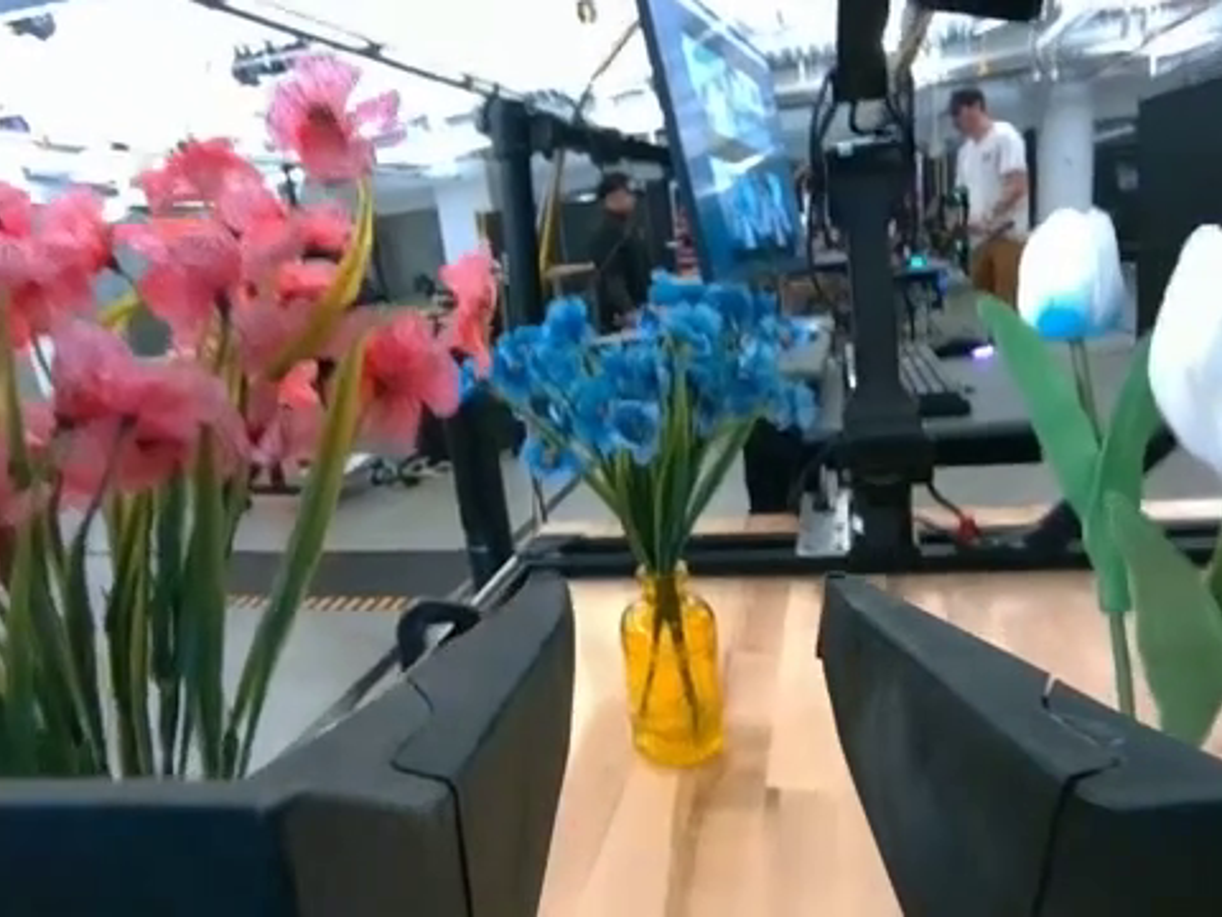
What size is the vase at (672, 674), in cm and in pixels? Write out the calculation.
Physical size ≈ 12.6 cm
Edges: (665, 575), (679, 765)
Apparent size = sqrt((679 - 665)^2 + (765 - 575)^2) = 191 px
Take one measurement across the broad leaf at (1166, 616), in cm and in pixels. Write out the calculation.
Physical size ≈ 1.5 cm
Edges: (1136, 626), (1212, 603)
Apparent size = sqrt((1212 - 1136)^2 + (626 - 603)^2) = 79 px
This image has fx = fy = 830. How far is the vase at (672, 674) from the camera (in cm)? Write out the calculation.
Depth = focal length * physical size / apparent size = 830 * 12.6 / 191 = 54.8 cm
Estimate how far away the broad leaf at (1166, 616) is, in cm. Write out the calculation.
Depth = focal length * physical size / apparent size = 830 * 1.5 / 79 = 15.8 cm
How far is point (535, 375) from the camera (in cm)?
46.5
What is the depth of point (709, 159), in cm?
111.3
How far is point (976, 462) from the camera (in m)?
1.034
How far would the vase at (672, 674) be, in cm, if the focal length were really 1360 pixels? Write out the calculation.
Depth = focal length * physical size / apparent size = 1360 * 12.6 / 191 = 89.7 cm
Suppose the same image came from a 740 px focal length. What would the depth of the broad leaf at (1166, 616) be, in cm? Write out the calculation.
Depth = focal length * physical size / apparent size = 740 * 1.5 / 79 = 14.1 cm
